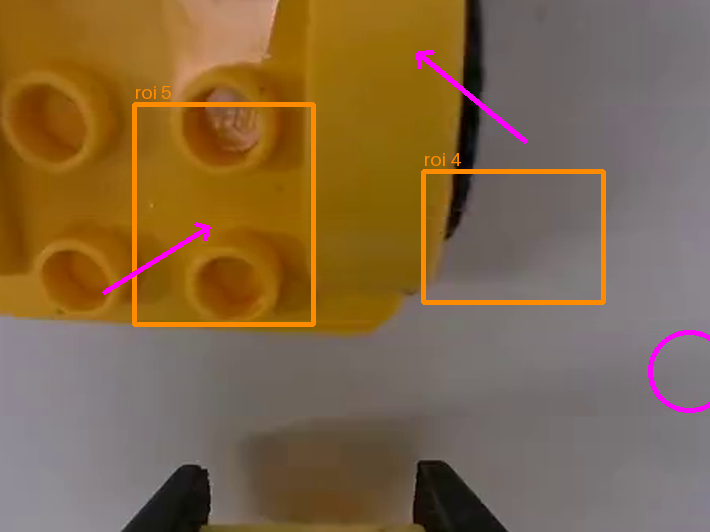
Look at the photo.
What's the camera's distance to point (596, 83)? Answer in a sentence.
The camera depth at point (596, 83) is 2.9 inches.
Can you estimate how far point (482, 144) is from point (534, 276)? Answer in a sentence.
The Euclidean distance from point (534, 276) to point (482, 144) measures 0.8 inches.
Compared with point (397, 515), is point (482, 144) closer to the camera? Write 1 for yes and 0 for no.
1
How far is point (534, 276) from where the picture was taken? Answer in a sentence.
The estimated depth of point (534, 276) from the camera is 3.3 inches.
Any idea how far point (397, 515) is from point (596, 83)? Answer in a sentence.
The real-world distance between point (397, 515) and point (596, 83) is approximately 2.9 inches.
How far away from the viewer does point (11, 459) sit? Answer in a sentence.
The depth of point (11, 459) is 4.1 inches.
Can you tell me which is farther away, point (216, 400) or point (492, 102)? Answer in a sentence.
Measured from the camera, the farther of point (216, 400) and point (492, 102) is point (216, 400).
